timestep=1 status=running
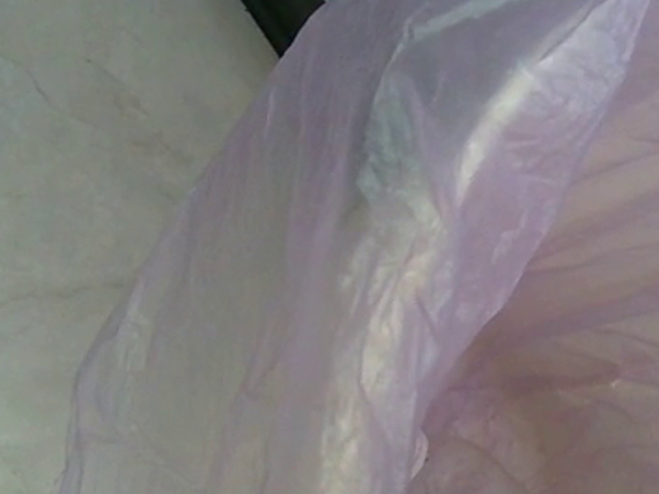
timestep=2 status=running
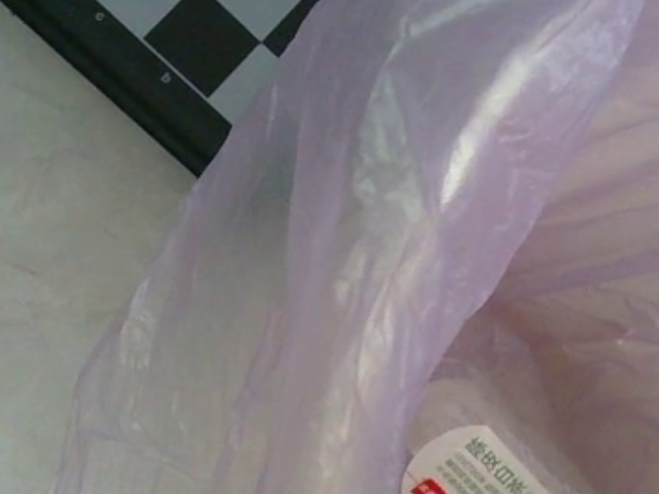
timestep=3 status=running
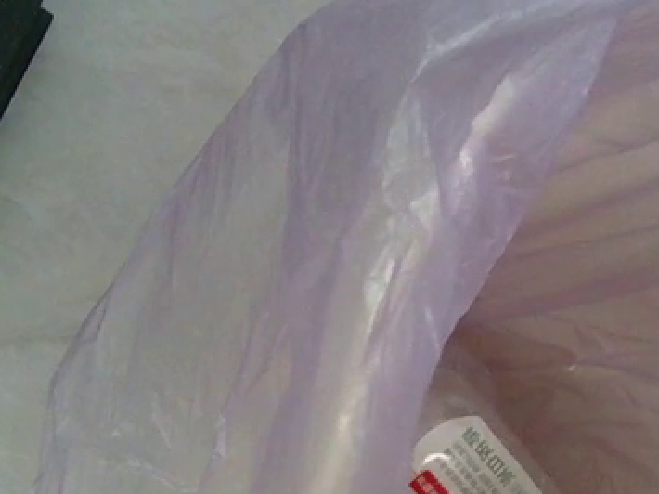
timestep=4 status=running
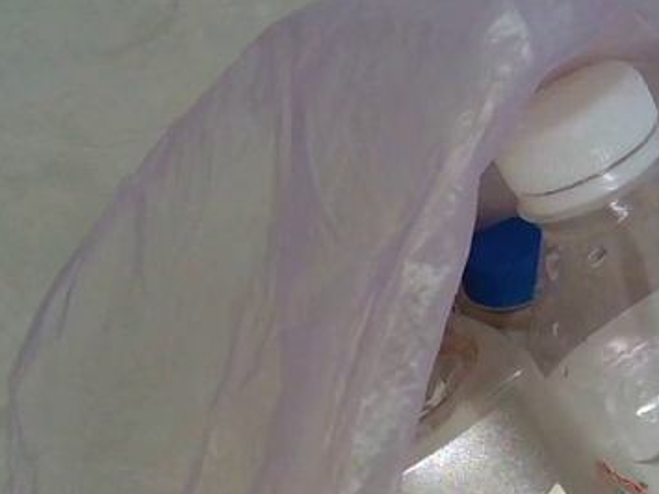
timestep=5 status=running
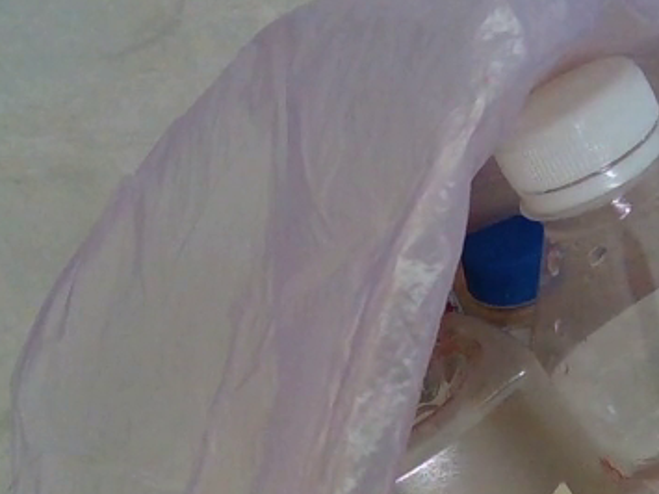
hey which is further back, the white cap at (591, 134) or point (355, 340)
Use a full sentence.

In this photo, of the white cap at (591, 134) and point (355, 340), the more distant one is the white cap at (591, 134).

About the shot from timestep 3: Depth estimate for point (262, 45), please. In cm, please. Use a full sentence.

From where the picture was taken, point (262, 45) is about 41.9 cm away.

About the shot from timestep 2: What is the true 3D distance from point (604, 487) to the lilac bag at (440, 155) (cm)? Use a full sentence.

The segment joining point (604, 487) and the lilac bag at (440, 155) has a length of 26.2 cm.

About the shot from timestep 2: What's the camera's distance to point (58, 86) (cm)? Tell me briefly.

In camera coordinates, point (58, 86) has a depth of 36.0 cm.

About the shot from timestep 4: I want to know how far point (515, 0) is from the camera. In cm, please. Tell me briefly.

From the lens, point (515, 0) is about 11.3 cm away.

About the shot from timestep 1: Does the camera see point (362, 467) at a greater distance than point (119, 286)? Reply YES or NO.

NO

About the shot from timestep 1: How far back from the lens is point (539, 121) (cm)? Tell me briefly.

Along the camera's viewing axis, point (539, 121) is 8.8 cm out.

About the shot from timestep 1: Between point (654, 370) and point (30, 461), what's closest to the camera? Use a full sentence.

Comparing point (654, 370) and point (30, 461), the smaller distance from the camera belongs to point (654, 370).

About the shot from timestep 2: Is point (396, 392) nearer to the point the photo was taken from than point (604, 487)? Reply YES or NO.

YES

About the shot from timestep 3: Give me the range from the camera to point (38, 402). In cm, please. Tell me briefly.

Measured from the camera, point (38, 402) is 33.3 cm away.

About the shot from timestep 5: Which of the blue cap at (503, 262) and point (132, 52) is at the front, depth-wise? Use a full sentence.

Of the two, the blue cap at (503, 262) and point (132, 52), the one nearest the camera is the blue cap at (503, 262).

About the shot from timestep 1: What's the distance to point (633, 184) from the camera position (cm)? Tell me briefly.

From the lens, point (633, 184) is about 21.2 cm away.

